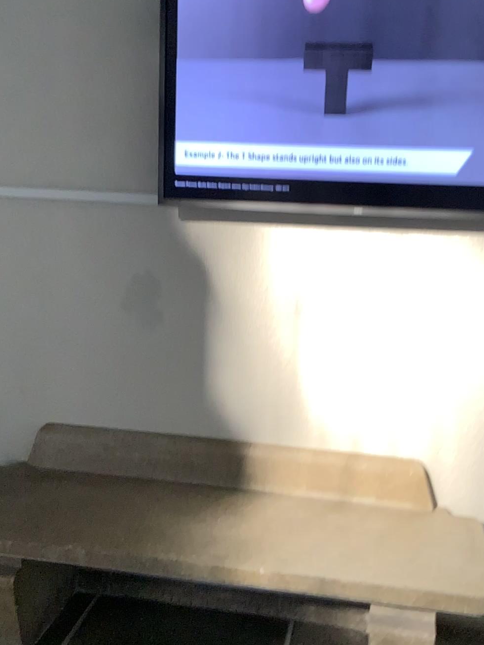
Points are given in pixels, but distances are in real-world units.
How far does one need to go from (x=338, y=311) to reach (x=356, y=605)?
2.89 ft

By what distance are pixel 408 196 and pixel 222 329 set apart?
744 mm

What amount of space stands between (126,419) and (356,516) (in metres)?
0.85

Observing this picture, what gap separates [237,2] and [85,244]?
92 centimetres

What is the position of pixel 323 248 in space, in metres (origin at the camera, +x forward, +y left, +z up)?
(2.52, -0.26, 0.24)

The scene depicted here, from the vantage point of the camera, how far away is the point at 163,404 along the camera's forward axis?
2.73 metres

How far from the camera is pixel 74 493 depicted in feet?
8.48

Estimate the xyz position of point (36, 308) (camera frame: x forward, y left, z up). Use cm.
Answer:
(275, 70, 5)

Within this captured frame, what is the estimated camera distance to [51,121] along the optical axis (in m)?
2.60

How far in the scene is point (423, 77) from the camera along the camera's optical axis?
2.27 meters

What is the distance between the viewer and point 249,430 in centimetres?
269

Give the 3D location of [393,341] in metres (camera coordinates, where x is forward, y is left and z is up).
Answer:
(2.53, -0.48, -0.06)

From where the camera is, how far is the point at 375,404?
2583 millimetres

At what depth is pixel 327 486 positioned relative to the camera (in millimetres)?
2607

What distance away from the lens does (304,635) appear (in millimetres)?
2621

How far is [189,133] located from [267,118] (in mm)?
247

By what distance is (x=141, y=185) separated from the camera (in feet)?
8.46
